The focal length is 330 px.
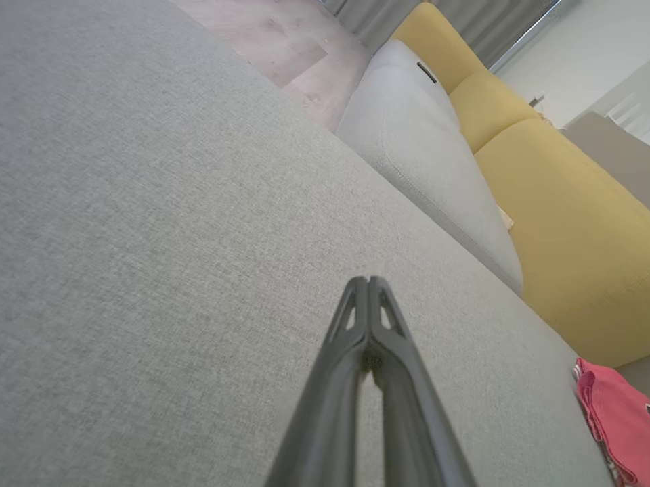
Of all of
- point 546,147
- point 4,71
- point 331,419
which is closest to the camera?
point 331,419

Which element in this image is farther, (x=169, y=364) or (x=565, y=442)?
(x=565, y=442)

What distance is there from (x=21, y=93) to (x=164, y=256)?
0.384 ft

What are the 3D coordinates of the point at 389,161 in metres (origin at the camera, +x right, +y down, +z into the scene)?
(0.130, -0.164, 0.660)

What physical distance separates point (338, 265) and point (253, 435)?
5.16 inches

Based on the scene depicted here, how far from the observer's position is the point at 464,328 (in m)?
0.316

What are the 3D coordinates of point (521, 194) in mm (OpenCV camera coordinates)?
(703, -179, 1117)

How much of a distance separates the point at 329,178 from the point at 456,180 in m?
0.565

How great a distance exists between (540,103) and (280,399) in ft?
8.317

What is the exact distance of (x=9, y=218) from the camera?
0.149 m

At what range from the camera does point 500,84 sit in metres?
2.019

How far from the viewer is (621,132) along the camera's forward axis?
1297 mm

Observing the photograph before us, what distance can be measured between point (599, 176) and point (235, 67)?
43.22 inches

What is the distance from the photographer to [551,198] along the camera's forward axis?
3.223 feet

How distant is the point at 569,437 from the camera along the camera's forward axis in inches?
13.05

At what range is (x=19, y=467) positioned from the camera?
0.111m

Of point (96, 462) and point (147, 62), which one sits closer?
point (96, 462)

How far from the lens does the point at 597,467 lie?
0.339 metres

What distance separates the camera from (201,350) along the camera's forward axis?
0.163 m

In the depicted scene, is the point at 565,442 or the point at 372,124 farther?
the point at 372,124

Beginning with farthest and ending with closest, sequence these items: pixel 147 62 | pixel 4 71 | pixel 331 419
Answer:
pixel 147 62, pixel 4 71, pixel 331 419

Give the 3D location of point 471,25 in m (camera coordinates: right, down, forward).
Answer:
(1.415, -2.127, 3.090)

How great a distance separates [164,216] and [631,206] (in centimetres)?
106.9
